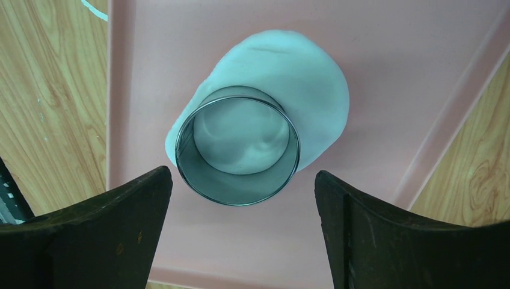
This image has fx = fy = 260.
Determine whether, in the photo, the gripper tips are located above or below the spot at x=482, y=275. above
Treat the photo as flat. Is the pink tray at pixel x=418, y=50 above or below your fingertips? above
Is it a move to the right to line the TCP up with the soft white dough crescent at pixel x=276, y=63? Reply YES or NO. YES
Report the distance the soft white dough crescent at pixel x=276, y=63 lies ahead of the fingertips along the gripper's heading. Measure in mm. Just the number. 49
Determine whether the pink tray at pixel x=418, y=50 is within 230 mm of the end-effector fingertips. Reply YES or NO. YES
